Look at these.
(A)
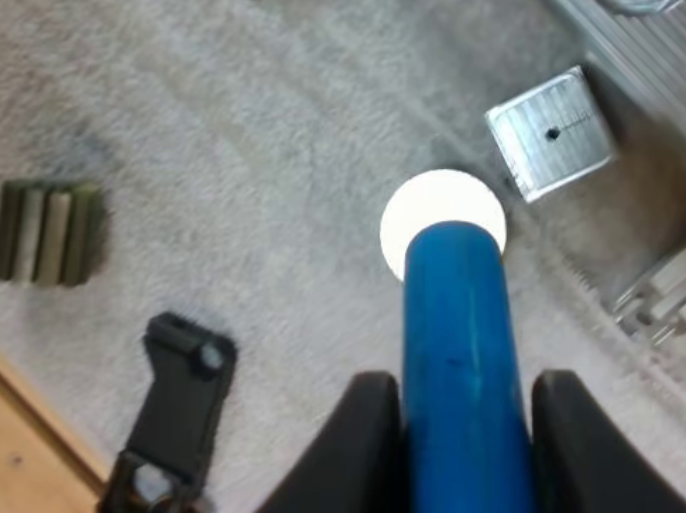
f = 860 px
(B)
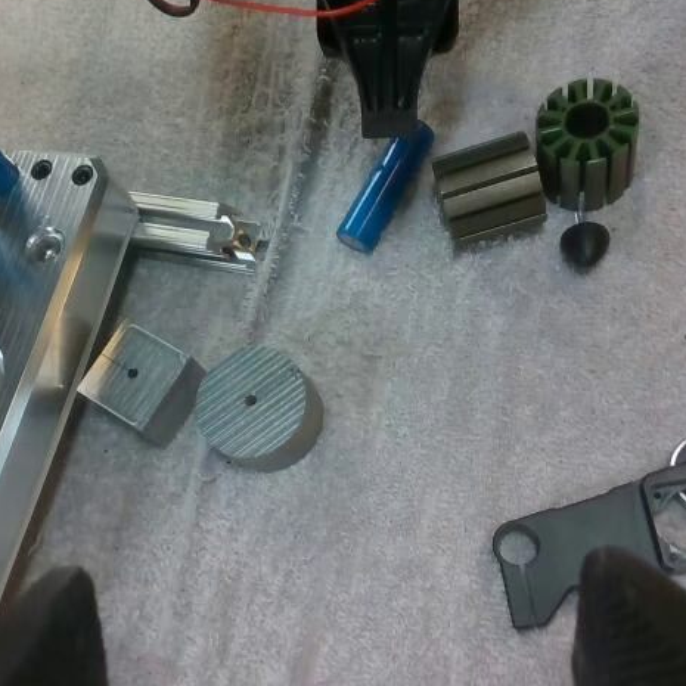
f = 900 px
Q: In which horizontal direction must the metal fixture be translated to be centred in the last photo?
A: Right.
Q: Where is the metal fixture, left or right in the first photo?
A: Right.
